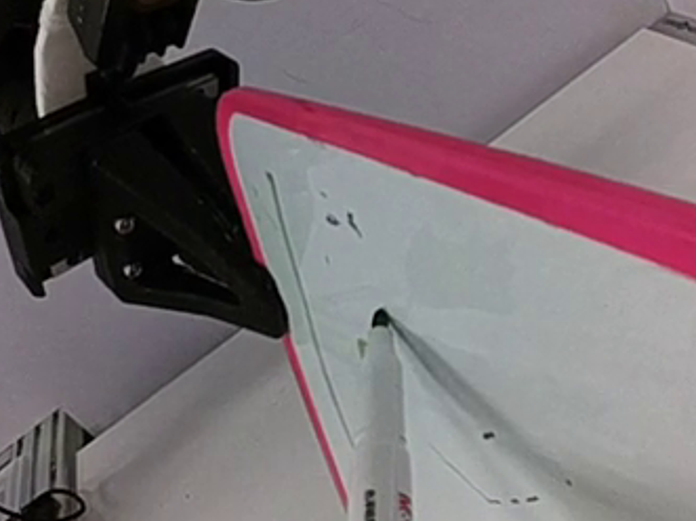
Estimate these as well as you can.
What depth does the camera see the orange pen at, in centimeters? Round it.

No orange pen in view, so I can't say.

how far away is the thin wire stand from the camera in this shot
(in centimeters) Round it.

I can't see the thin wire stand here.

